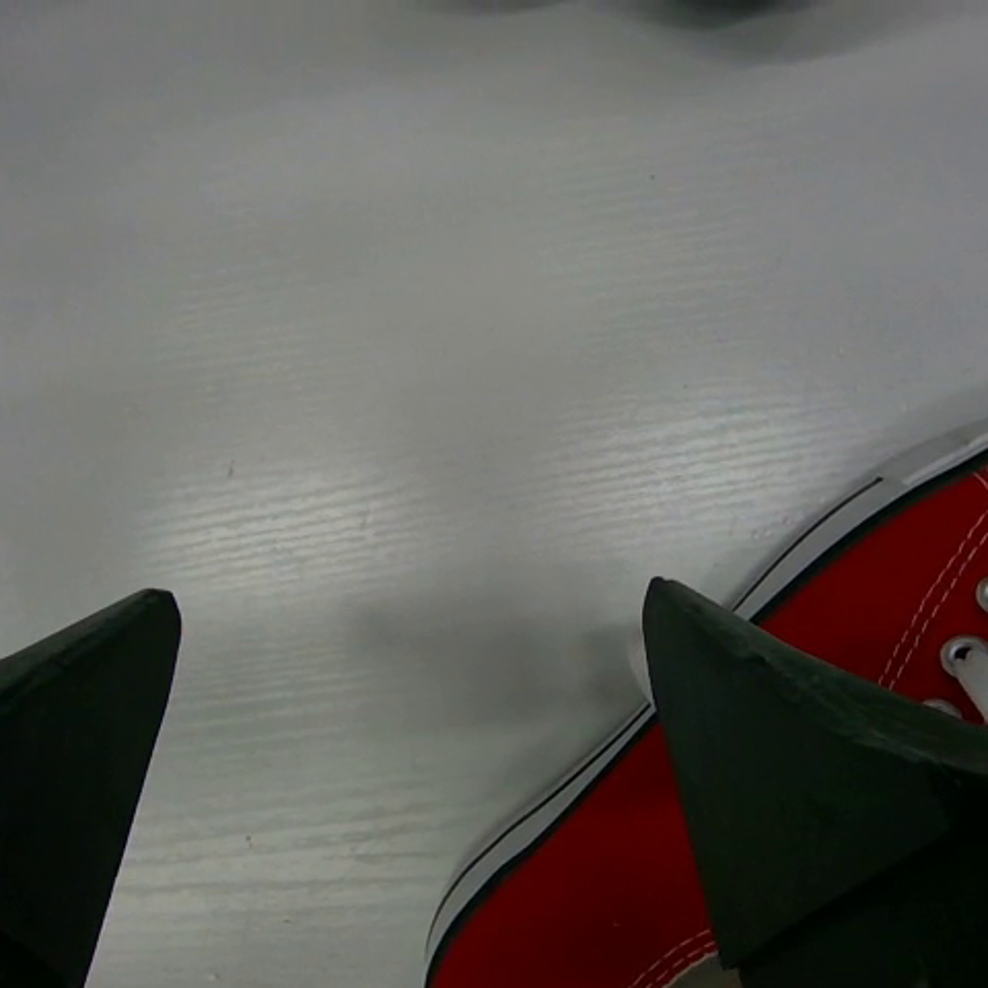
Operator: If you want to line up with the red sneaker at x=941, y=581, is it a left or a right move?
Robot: Should be right.
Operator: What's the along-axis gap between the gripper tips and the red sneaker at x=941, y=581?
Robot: Around 0.018m to go.
